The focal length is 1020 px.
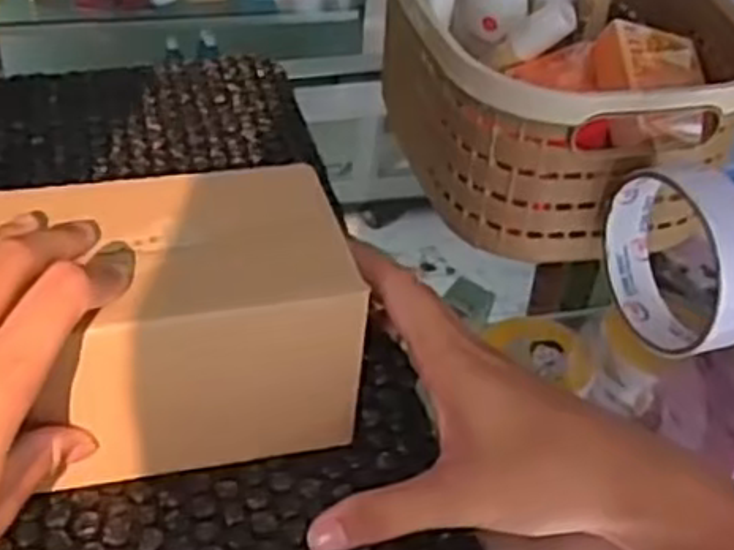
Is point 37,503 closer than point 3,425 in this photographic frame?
No

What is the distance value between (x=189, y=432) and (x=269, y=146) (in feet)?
0.731

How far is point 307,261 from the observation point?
36.5 centimetres

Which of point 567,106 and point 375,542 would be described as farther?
point 567,106

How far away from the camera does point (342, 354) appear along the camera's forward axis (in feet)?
1.226

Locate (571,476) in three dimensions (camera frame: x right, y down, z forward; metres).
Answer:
(0.070, 0.069, 0.349)

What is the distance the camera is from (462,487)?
0.357 meters

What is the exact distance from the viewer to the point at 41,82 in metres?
0.581

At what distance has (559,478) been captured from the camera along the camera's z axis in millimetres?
350

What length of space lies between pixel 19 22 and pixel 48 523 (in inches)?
64.63

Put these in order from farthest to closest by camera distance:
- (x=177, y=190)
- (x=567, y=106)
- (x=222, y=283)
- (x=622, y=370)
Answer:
(x=622, y=370) > (x=567, y=106) > (x=177, y=190) > (x=222, y=283)

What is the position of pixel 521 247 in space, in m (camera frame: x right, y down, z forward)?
(0.074, -0.013, 0.493)

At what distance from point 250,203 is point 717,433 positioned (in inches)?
13.22

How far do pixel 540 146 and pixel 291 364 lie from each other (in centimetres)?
16.2

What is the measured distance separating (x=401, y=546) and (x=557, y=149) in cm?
19.4

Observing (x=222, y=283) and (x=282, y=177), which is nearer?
(x=222, y=283)

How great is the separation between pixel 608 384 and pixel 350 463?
0.329 m

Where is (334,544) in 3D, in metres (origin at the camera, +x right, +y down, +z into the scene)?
(-0.012, 0.098, 0.367)

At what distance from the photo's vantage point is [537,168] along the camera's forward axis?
1.521 ft

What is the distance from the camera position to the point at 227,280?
0.353 m

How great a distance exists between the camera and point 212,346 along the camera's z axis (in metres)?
0.351

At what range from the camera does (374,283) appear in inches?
15.57

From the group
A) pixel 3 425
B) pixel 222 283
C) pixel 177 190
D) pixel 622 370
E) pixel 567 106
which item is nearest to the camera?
pixel 3 425
